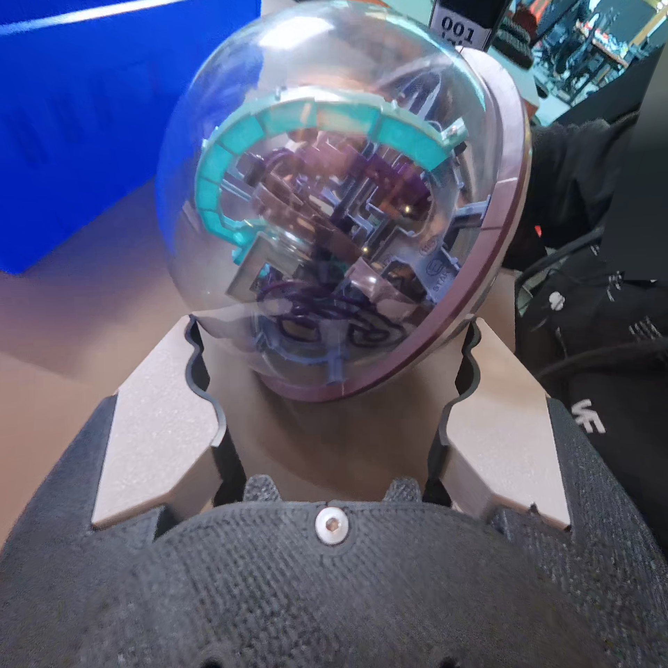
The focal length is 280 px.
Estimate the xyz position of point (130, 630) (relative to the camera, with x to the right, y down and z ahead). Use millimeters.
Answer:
(-28, 41, 39)

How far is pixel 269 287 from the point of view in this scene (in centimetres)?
9.6

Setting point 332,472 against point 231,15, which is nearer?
point 332,472

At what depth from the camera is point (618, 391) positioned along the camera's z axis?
198 mm

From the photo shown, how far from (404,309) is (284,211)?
50mm

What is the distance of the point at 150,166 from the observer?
0.704 ft

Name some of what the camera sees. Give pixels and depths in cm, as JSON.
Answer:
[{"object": "maze ball", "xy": [343, 216], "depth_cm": 9.0}]

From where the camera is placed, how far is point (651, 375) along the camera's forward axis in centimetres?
18.6

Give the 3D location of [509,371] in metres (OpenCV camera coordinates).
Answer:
(0.057, 0.012, 0.092)

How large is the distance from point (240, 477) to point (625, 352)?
0.27 meters

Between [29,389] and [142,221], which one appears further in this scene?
[142,221]

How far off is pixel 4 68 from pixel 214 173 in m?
0.10

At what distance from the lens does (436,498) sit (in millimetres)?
176

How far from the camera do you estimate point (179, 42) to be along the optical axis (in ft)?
0.59

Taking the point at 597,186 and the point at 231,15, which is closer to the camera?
the point at 231,15

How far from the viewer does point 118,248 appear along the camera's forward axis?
18.8cm

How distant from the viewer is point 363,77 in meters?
0.09

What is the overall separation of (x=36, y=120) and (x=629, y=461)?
1.212 feet
